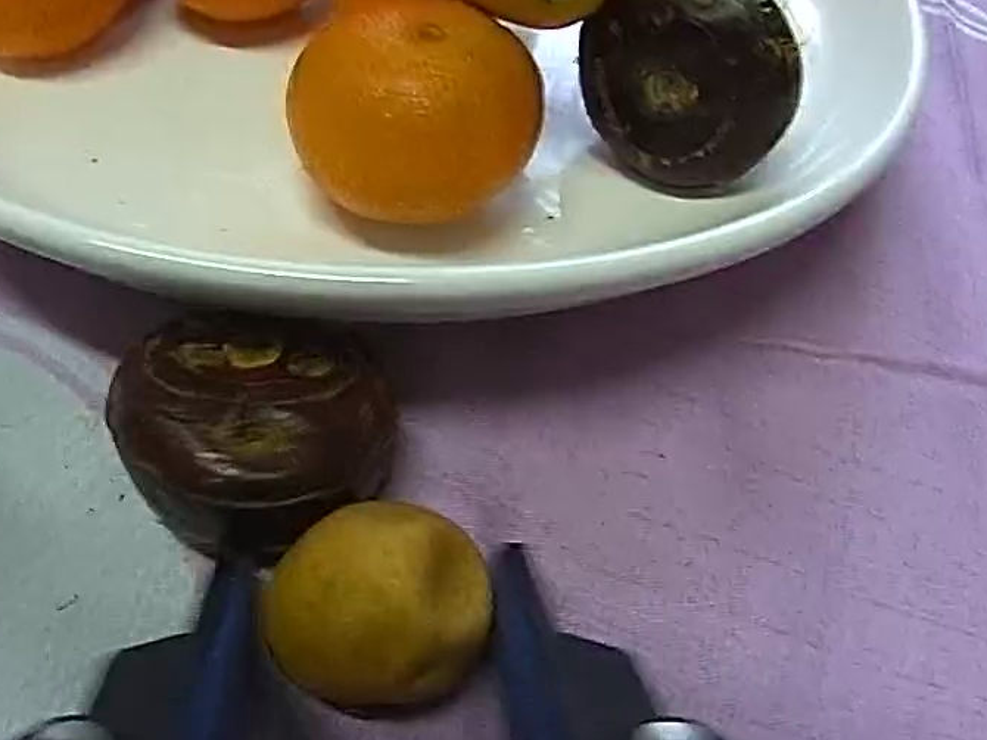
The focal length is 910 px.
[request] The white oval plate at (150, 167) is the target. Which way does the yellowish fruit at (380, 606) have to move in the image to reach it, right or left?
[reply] Left.
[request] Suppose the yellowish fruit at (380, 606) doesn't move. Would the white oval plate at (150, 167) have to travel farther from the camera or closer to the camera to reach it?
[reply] Closer.
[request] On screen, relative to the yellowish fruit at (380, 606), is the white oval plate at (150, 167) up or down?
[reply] Up.
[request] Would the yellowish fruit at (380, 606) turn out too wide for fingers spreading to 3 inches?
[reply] No.
